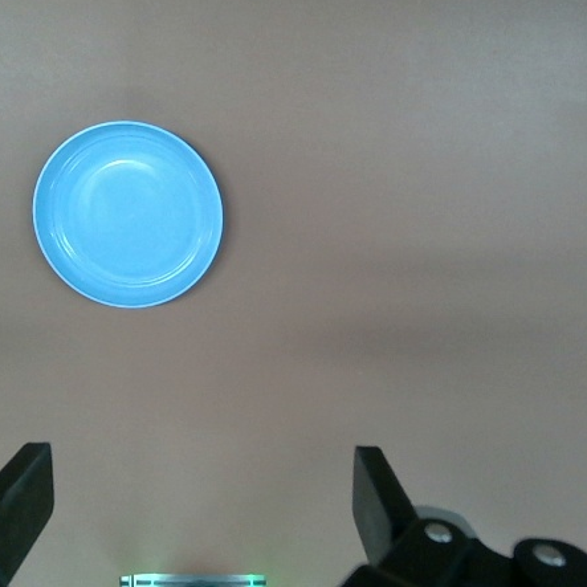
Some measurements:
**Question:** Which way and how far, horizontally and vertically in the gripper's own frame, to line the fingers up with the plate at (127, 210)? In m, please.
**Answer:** left by 0.108, up by 0.080

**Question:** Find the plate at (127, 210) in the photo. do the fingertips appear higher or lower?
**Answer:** lower

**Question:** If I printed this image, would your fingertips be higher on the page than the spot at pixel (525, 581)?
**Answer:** yes

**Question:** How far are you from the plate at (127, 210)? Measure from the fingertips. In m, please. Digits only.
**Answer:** 0.423

